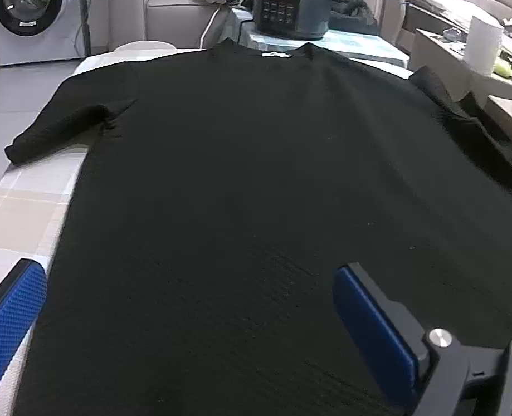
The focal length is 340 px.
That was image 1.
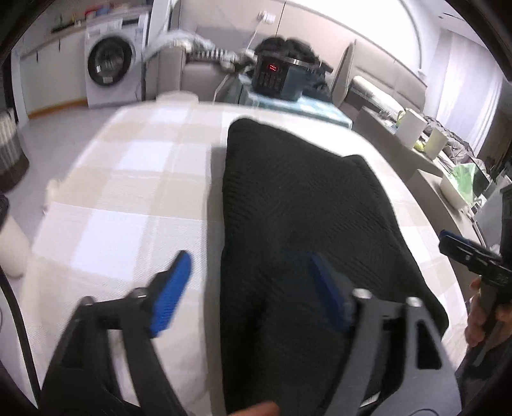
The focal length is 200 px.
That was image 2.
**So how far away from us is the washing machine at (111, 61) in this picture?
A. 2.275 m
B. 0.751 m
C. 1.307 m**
C. 1.307 m

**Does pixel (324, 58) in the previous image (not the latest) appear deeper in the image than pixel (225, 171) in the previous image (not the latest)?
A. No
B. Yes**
B. Yes

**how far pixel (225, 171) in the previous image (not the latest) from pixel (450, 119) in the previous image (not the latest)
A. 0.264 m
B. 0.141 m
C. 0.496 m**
C. 0.496 m

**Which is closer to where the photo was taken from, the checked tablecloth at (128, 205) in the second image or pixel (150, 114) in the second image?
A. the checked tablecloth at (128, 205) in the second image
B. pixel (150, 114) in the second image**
A. the checked tablecloth at (128, 205) in the second image

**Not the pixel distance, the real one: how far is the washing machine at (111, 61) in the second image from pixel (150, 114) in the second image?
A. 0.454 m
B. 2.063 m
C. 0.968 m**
B. 2.063 m

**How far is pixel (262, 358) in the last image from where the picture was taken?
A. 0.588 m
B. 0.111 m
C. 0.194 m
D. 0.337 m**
B. 0.111 m

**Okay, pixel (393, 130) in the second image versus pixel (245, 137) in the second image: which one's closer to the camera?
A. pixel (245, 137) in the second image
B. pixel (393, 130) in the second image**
A. pixel (245, 137) in the second image

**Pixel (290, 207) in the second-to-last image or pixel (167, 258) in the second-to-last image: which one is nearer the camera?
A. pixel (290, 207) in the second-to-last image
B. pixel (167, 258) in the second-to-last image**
B. pixel (167, 258) in the second-to-last image

